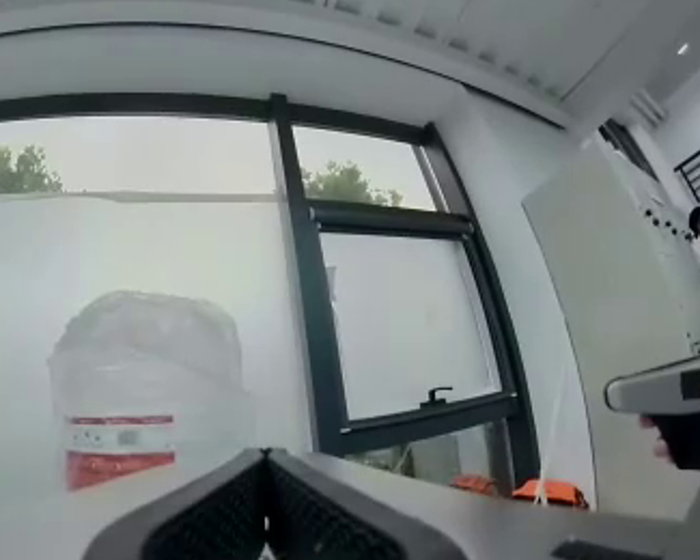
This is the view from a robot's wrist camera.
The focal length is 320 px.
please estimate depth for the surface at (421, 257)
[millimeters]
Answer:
1438 millimeters
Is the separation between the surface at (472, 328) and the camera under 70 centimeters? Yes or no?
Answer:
no
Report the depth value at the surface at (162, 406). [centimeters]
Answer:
30.9 centimeters
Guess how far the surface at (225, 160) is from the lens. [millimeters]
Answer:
1251 millimeters
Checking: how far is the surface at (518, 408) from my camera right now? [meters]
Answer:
1.325 meters
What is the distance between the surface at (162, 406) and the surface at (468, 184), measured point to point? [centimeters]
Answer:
168.8 centimeters
